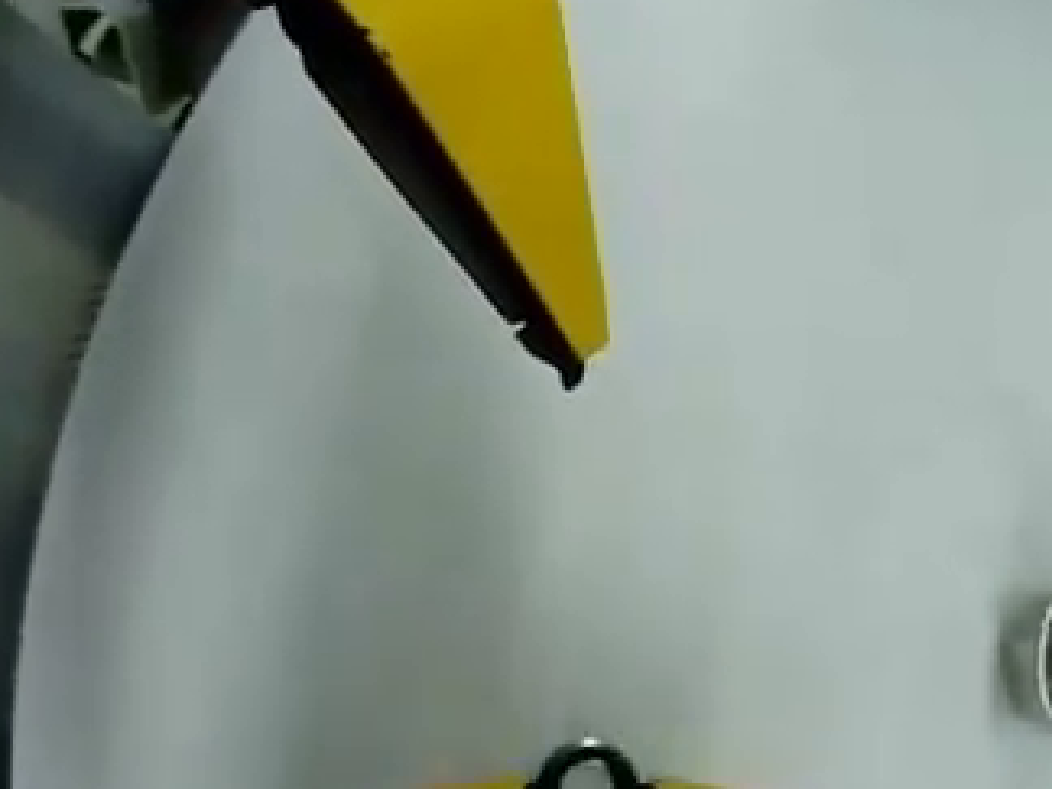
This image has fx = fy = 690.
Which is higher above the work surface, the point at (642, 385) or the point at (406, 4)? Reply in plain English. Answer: The point at (406, 4) is higher.
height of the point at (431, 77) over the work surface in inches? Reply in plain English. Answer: It's 3.8 in up.
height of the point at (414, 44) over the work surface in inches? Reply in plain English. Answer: It's 3.8 in up.
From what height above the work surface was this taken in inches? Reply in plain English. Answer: It's 5.2 in up.
